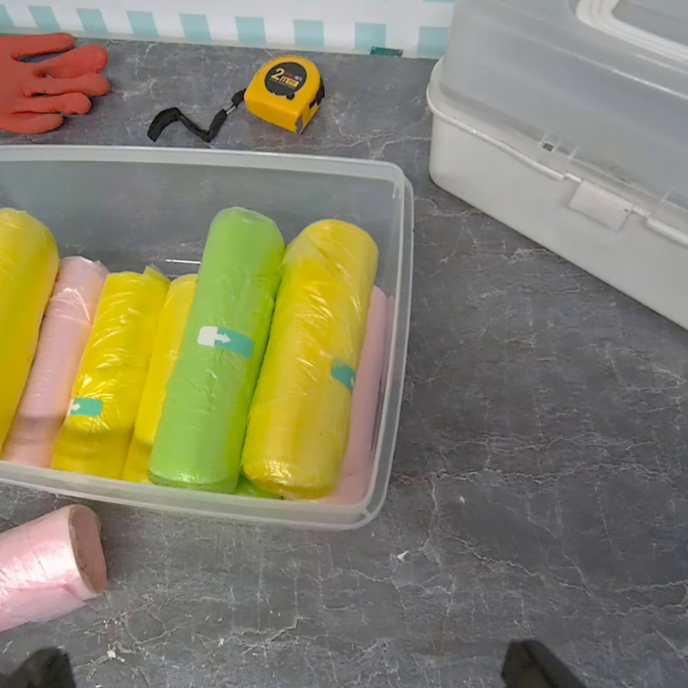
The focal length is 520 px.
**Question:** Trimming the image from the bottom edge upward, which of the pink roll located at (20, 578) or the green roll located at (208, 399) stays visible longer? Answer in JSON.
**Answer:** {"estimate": "the green roll"}

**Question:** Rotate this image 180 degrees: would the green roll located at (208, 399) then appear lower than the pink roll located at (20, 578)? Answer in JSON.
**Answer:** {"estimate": "yes"}

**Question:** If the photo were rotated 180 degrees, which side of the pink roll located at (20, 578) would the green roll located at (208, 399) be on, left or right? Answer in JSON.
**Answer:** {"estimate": "left"}

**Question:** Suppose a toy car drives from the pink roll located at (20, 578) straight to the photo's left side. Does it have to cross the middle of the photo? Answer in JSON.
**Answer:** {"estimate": "no"}

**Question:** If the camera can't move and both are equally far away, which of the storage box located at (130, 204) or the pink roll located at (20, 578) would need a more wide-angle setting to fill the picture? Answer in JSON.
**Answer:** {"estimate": "the storage box"}

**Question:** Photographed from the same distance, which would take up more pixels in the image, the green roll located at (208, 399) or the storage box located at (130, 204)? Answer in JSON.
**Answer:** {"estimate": "the storage box"}

